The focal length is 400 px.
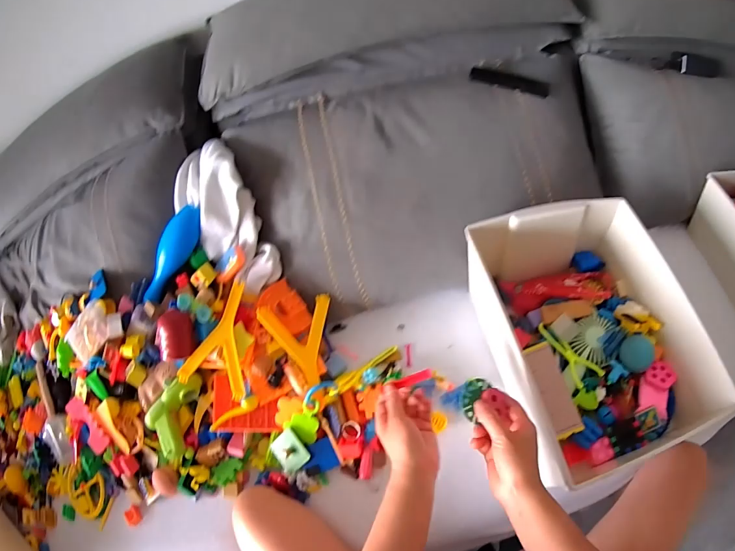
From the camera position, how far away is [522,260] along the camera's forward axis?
0.667m

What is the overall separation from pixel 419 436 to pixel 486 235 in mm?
342

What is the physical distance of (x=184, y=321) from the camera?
2.028 feet

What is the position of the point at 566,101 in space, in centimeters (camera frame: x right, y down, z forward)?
(38.5, -37.3, 69.6)

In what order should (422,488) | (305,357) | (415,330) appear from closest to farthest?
(422,488) → (305,357) → (415,330)

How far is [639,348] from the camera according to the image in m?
0.517

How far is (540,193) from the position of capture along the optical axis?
2.179 ft

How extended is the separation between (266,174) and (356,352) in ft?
1.196

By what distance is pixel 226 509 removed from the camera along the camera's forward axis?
1.899 ft

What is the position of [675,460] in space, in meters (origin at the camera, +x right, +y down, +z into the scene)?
(0.420, 0.255, 0.390)

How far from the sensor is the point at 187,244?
0.679 m

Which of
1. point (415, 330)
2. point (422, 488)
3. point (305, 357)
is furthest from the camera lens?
point (415, 330)

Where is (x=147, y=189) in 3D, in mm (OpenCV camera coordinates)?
(-440, -176, 690)

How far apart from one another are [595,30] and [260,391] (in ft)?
3.151

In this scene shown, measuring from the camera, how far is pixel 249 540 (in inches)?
19.02

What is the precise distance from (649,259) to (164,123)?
3.014 feet

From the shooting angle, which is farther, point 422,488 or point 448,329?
point 448,329

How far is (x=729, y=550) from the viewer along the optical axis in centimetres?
56.5

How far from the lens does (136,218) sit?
2.254ft

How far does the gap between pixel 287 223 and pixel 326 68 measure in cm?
29.6

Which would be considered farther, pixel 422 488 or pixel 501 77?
pixel 501 77

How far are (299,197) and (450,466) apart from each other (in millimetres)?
505
